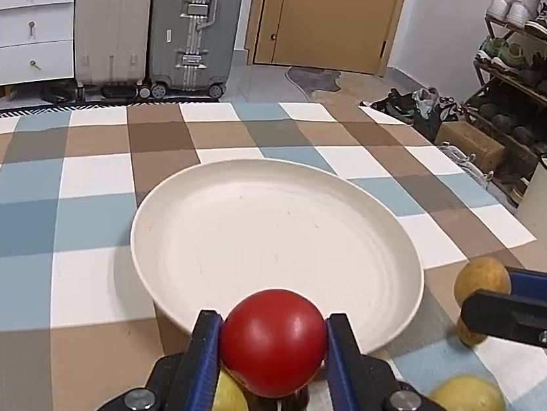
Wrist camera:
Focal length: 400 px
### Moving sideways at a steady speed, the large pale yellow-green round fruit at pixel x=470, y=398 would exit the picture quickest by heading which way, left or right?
Right.

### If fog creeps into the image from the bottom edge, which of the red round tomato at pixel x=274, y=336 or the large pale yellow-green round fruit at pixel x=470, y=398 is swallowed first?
The large pale yellow-green round fruit.

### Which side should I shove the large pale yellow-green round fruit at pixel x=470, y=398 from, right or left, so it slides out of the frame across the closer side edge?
Left.

